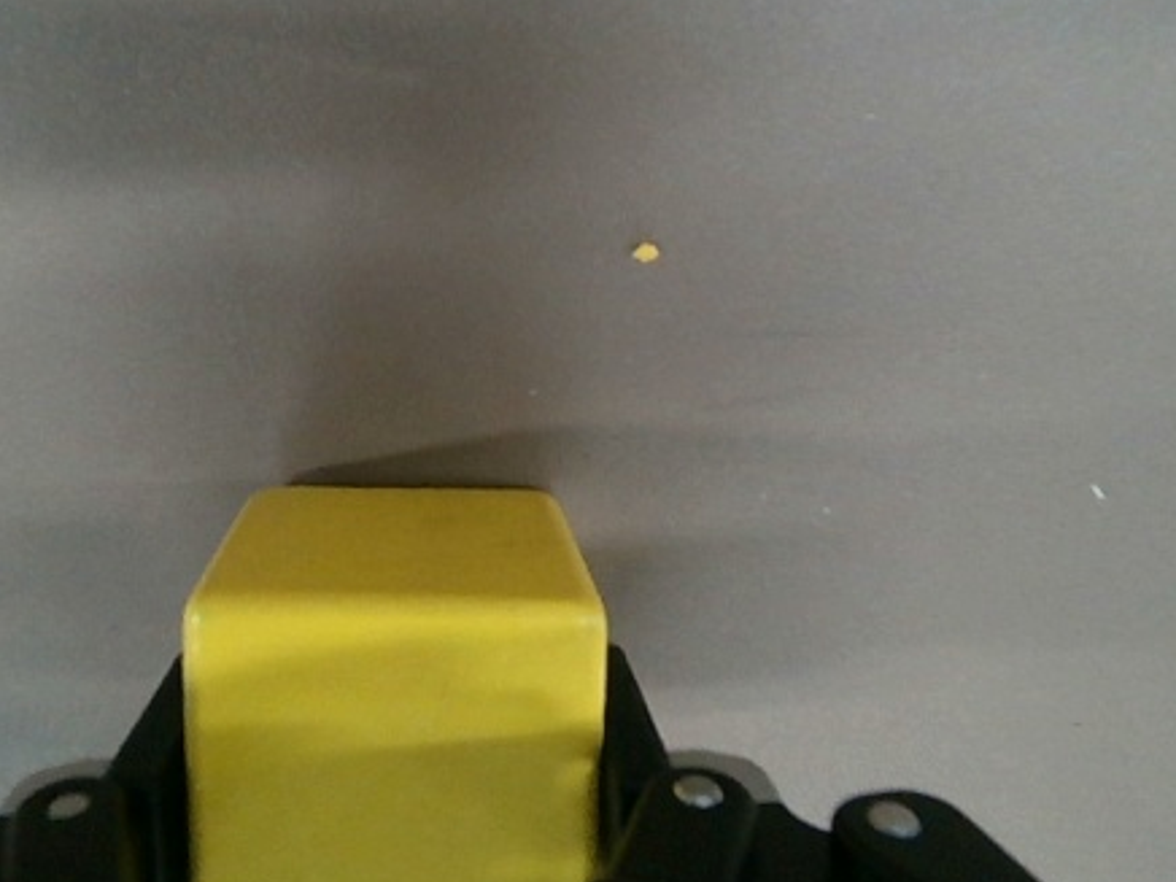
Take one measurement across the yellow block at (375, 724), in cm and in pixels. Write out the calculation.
Physical span: about 4.9 cm
Edges: (187, 724), (600, 724)
Span in the image = 600 - 187 = 413 px
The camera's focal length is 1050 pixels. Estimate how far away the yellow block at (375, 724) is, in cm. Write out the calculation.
Depth = focal length * physical span / span in the image = 1050 * 4.9 / 413 = 12.5 cm
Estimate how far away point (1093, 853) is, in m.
0.190
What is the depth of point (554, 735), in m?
0.125
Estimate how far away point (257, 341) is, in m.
0.161
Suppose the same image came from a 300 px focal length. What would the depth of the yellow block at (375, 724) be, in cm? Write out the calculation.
Depth = focal length * physical span / span in the image = 300 * 4.9 / 413 = 3.6 cm
